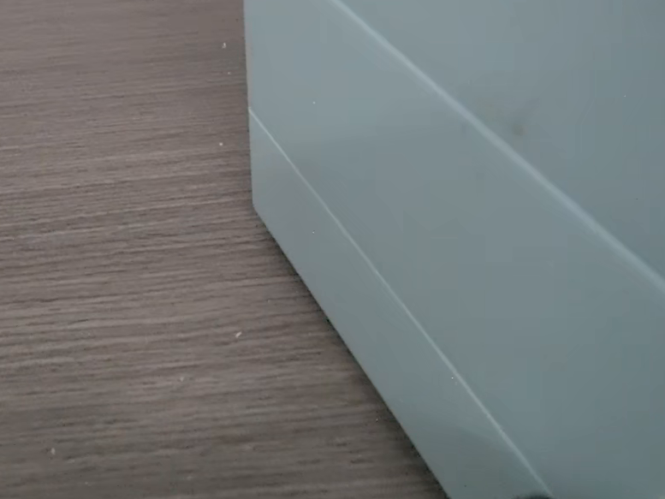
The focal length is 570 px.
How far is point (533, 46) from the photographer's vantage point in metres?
0.083

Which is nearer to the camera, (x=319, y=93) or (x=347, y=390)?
(x=319, y=93)

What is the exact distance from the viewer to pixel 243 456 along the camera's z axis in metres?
0.168

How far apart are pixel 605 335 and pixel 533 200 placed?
0.021 meters

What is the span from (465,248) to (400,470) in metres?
0.083

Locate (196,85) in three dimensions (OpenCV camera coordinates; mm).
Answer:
(-66, -75, 267)

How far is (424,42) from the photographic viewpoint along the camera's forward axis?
0.326 ft

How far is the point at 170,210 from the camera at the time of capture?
0.713 feet

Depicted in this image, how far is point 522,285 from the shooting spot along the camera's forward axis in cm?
10.4

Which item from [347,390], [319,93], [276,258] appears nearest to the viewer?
[319,93]

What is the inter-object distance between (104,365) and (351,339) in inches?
3.10

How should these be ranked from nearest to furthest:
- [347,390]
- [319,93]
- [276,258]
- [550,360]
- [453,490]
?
[550,360], [319,93], [453,490], [347,390], [276,258]

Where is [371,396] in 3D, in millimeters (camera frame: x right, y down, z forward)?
(10, 41, 183)

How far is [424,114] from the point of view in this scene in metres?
0.106

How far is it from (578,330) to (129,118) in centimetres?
21.0

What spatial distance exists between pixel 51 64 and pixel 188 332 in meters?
0.170

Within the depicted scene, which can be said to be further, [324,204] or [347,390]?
[347,390]

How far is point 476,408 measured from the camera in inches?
5.22

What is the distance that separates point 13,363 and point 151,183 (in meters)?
0.085

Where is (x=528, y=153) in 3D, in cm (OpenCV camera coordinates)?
(2.8, -1.4, 9.1)

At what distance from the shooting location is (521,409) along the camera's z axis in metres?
0.119

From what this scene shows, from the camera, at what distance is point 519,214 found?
0.098m
